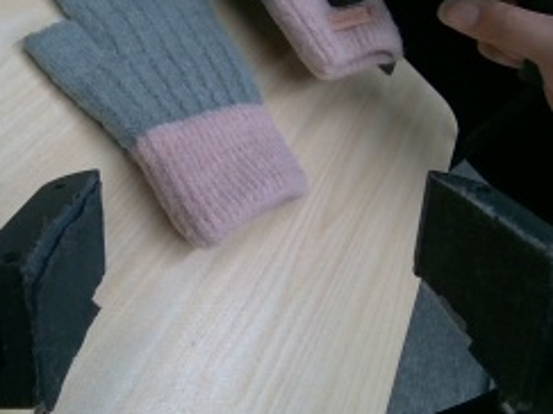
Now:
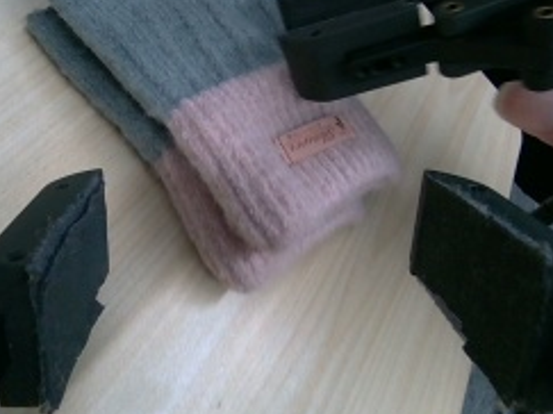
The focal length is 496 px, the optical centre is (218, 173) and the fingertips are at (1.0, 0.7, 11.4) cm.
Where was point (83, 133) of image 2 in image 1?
[74, 134]
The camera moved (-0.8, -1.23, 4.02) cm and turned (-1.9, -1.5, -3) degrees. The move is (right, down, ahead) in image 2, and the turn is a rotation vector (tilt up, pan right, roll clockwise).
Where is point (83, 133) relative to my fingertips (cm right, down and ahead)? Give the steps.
Match in image 1: (74, 134)
Lens distortion: small
Corrected for the turn = (74, 134) rotated by (1.9, 1.5, 3) degrees = (90, 111)
Disparity in y = 111 - 133 = -22 px
Pixels from centre = 111 - 173 = -62 px
Depth = (focal length · move down - pixels from centre · move ahead) / disparity = (496 · (-1.23) - (-62) · 4.02) / (-22) = (-610.08 - (-249.24)) / (-22) = -360.84 / (-22) = 16.4 cm
Right of the camera = (x - centre x) · depth / focal length = (83 - 218) · 16.4 / 496 = -4.5 cm
Down from the camera = (y - centre y) · depth / focal length = (133 - 173) · 16.4 / 496 = -1.3 cm
From the fingertips = (right, down, depth) - fingertips = (-4.5, -1.3, 16.4) - (1.0, 0.7, 11.4) = (-5.5, -2.0, 5.0) cm
Is that point where the fingertips would close? no
